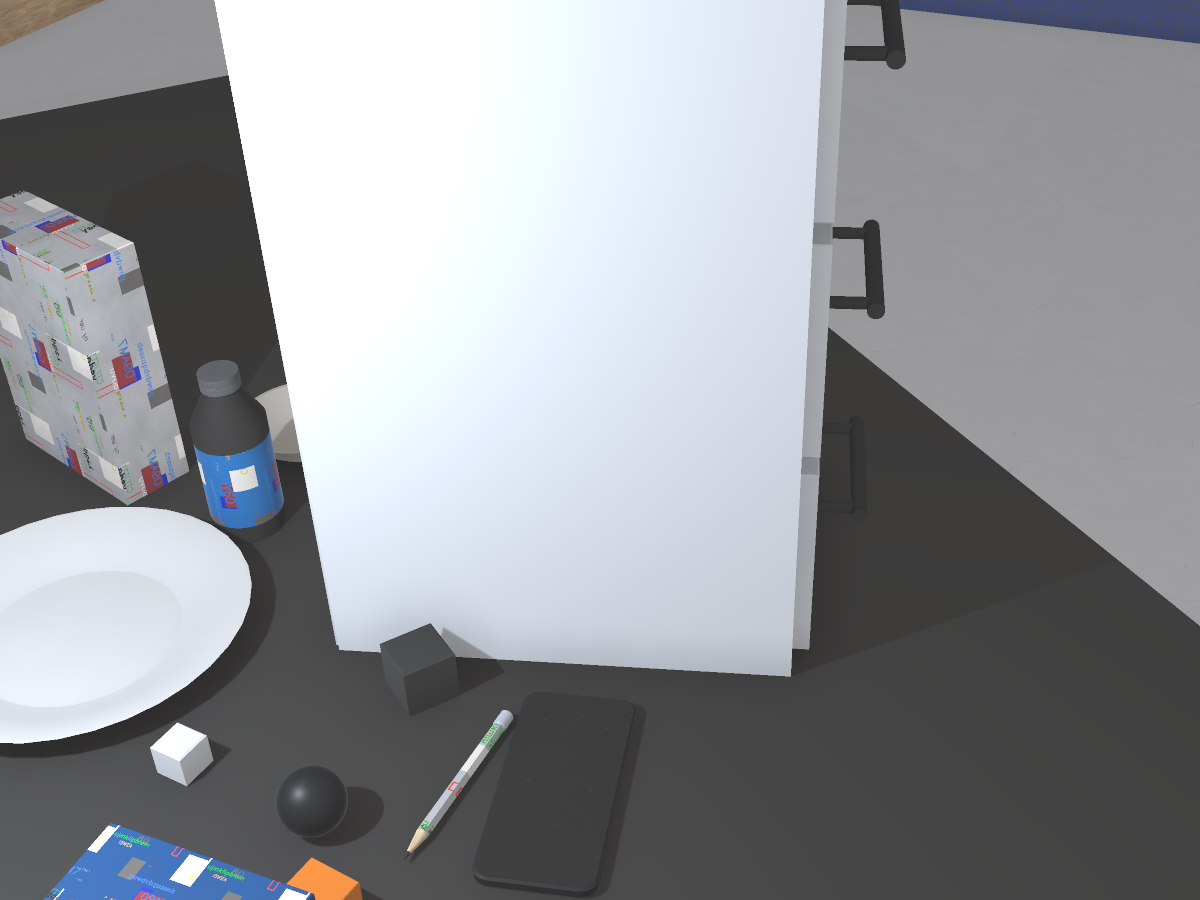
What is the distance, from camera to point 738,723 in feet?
3.129

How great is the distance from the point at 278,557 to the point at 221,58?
293.4 centimetres

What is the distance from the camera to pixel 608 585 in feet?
3.153

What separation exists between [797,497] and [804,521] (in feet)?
0.110

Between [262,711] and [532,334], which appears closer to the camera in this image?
[532,334]

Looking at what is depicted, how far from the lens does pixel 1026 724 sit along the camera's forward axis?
0.944m

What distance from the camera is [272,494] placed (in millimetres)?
1121

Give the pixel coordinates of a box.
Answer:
(84, 350)

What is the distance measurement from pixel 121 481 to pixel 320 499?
28.7 cm

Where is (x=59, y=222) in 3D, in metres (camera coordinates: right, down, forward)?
(-0.411, -0.173, 1.121)

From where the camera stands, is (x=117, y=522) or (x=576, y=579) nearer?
(x=576, y=579)

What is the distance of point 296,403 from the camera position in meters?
0.908

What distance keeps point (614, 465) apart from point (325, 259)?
0.213 m

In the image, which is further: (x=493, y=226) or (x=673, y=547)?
(x=673, y=547)

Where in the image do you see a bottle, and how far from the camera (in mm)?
[236, 456], 1083 mm

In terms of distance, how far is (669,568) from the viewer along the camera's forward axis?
94.6 centimetres

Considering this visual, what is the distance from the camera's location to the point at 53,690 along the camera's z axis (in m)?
0.997

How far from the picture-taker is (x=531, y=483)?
921mm

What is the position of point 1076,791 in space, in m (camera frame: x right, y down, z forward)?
(0.290, 0.208, 0.897)
